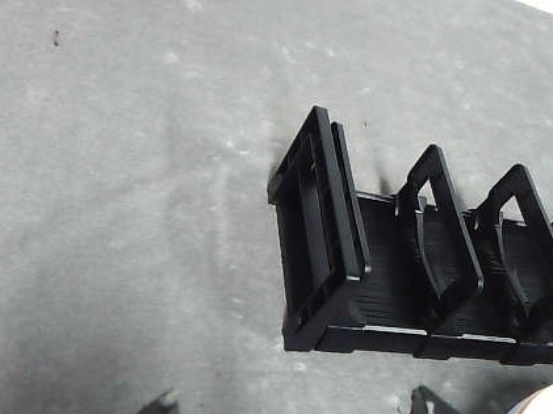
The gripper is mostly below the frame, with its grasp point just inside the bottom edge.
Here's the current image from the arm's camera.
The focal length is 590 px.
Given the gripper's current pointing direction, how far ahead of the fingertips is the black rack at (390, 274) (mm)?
272 millimeters
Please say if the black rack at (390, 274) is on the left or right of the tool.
Right
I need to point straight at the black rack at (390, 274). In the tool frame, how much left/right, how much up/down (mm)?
62 millimeters right, 76 millimeters down
